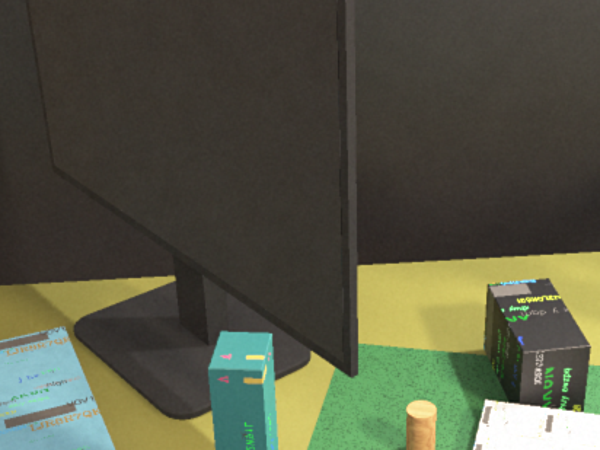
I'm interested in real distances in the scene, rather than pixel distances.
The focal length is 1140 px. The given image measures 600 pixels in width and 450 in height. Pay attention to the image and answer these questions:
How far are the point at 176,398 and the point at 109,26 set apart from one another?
35.4cm

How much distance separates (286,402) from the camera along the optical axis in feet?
3.567

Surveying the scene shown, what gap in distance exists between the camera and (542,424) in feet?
3.300

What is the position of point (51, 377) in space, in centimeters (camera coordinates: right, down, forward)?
(-23.7, 14.6, 110.0)

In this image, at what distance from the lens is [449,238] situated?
58.99 inches

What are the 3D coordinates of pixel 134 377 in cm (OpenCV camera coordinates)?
(-16.1, 14.9, 111.6)

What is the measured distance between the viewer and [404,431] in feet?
3.411

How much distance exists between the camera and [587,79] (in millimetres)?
1406

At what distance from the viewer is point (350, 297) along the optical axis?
2.968ft

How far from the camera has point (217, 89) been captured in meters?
0.969

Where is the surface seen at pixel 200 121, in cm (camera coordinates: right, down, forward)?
(-8.7, -9.0, 101.0)

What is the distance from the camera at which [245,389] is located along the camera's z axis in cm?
78.4

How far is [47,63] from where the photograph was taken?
1.236m
